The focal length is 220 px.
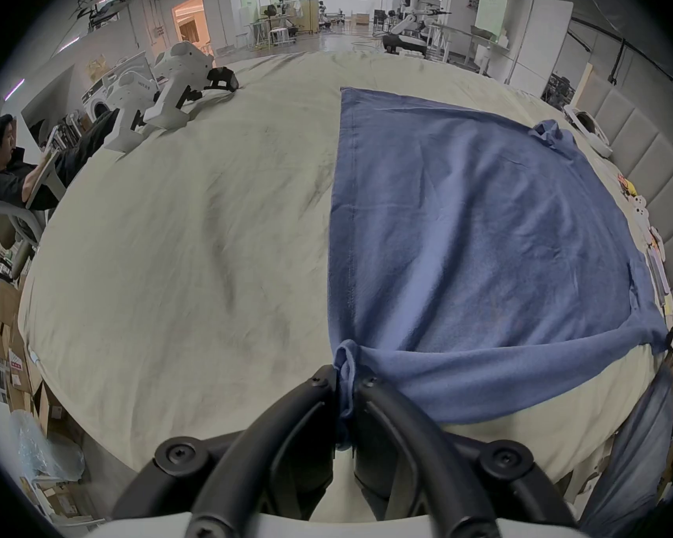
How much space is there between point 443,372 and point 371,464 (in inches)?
3.32

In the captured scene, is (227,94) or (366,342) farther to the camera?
(227,94)

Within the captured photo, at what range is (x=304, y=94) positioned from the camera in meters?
0.32

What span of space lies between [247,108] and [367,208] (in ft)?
1.03

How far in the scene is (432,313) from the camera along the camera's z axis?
0.15m

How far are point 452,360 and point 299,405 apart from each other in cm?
10.7

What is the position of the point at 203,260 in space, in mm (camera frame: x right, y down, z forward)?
(-117, -8, 176)

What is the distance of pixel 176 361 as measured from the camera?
0.14 m

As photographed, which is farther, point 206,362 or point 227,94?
point 227,94

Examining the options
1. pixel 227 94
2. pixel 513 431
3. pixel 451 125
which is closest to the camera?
pixel 513 431

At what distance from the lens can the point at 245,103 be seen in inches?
12.56

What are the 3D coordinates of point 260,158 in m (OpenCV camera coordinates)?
(-0.089, -0.129, 0.231)

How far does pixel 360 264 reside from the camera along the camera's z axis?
0.17 meters

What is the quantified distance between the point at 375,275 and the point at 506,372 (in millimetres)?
127

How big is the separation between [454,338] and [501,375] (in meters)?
0.05

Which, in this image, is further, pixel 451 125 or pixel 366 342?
pixel 451 125

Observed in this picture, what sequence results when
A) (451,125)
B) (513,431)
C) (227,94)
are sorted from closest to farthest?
(513,431) < (451,125) < (227,94)

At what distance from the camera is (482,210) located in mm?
187

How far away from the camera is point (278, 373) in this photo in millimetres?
139

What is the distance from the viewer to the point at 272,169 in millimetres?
220

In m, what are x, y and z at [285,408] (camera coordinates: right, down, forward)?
(-0.019, 0.050, 0.069)

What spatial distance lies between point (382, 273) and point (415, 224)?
0.06m

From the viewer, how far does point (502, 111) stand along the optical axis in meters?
0.34
